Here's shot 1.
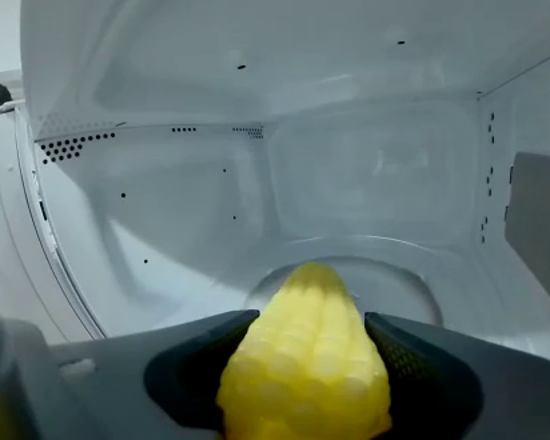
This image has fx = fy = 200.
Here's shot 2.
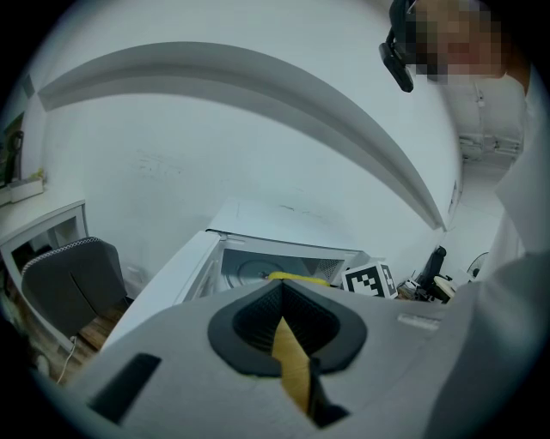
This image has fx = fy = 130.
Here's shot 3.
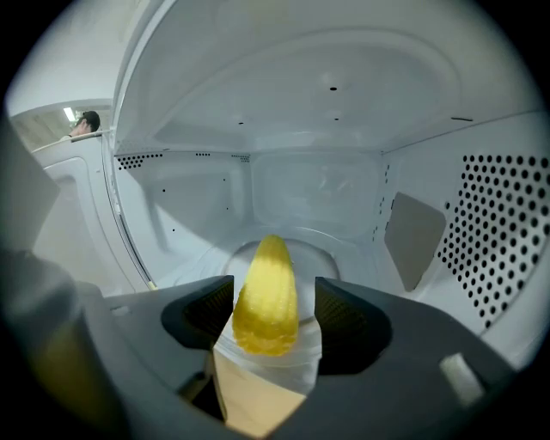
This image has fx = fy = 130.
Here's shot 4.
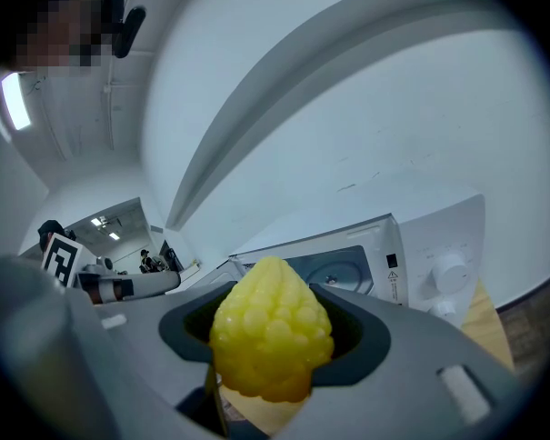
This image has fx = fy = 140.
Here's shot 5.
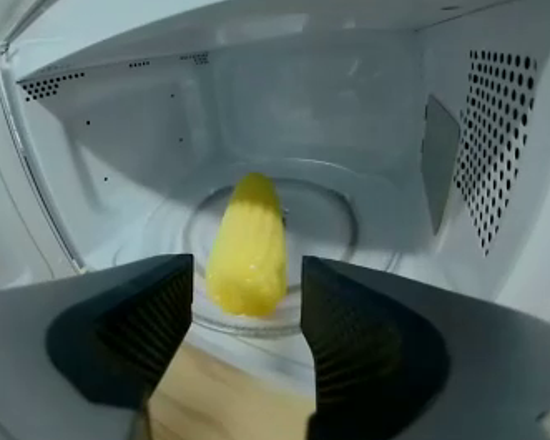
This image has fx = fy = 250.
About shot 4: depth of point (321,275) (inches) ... 16.2
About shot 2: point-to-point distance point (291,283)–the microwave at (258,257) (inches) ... 16.3
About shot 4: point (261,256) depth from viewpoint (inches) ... 11.1
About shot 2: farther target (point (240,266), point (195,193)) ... point (195,193)
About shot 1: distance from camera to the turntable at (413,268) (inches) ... 6.6
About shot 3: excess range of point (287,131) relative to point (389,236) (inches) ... 1.4
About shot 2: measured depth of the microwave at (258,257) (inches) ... 19.3
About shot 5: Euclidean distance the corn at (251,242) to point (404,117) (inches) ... 9.2
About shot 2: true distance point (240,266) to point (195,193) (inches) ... 13.7
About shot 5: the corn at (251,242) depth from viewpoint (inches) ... 6.5
